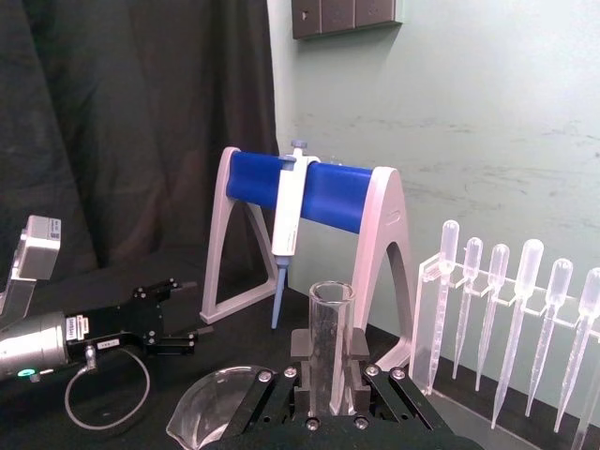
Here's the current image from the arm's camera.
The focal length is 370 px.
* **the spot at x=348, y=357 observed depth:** 144 mm.
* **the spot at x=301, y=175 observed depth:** 433 mm.
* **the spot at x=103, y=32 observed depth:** 696 mm.
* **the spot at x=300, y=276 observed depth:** 1160 mm.
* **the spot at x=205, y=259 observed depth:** 841 mm.
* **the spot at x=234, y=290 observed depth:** 725 mm.
